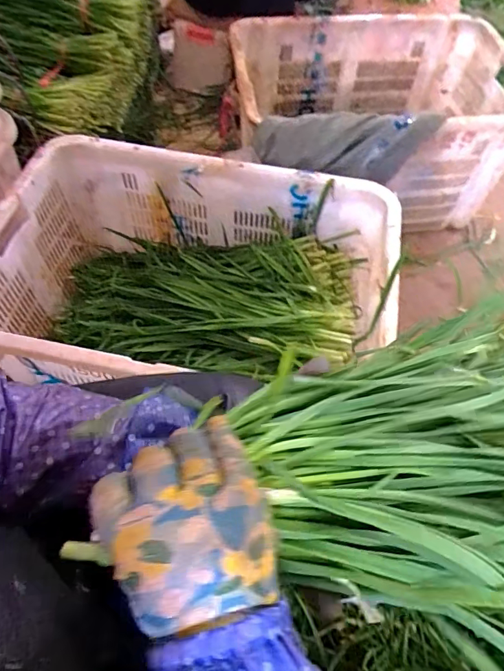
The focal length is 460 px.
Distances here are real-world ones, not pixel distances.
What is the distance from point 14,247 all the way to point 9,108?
312mm

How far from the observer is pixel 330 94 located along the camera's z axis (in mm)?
1250

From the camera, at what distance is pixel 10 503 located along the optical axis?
1.085 feet

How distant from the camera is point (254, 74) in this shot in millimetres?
1208

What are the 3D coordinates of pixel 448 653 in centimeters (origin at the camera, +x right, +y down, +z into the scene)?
(28.4, 46.1, 66.3)

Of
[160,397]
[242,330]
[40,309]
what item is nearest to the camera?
[160,397]

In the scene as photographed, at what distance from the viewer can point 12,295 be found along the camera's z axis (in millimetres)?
794

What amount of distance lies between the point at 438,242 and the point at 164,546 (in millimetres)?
1144

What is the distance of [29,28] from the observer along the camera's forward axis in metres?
1.058

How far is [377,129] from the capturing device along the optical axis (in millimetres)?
894

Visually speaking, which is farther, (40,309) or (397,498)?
(40,309)

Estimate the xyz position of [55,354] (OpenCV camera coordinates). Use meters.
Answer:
(-0.264, 0.026, 0.617)

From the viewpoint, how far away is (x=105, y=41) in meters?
1.052

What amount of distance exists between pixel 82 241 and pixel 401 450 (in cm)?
87.7

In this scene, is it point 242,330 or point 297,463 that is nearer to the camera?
point 297,463

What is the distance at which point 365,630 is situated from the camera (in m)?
0.686

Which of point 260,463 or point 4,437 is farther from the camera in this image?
point 4,437

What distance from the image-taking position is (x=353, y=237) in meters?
0.884

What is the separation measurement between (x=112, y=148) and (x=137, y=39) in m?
0.552

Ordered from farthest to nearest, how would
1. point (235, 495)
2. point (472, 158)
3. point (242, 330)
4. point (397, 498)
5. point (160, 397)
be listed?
point (472, 158)
point (242, 330)
point (160, 397)
point (397, 498)
point (235, 495)

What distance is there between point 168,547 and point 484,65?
1.359 metres

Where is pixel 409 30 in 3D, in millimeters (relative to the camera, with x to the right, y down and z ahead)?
(392, -760, 1144)

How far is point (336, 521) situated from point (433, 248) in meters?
1.038
